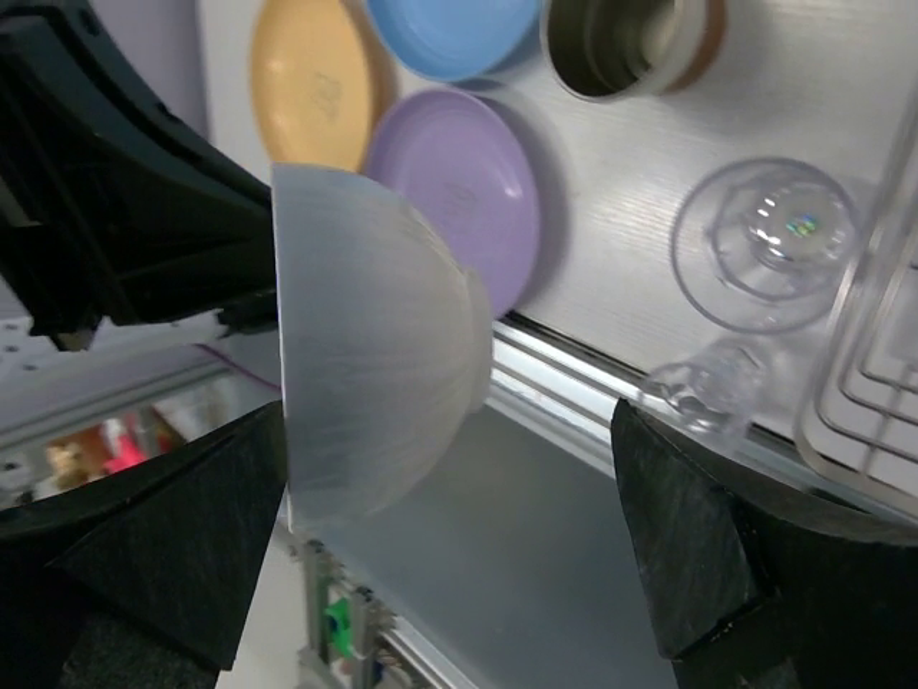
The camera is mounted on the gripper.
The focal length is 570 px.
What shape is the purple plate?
The purple plate is round.
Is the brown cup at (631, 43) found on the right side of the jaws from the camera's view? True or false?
True.
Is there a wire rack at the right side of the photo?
Yes, part of a metal wire rack is visible at the right side.
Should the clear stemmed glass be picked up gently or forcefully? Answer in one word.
Gently
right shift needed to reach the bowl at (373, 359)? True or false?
False.
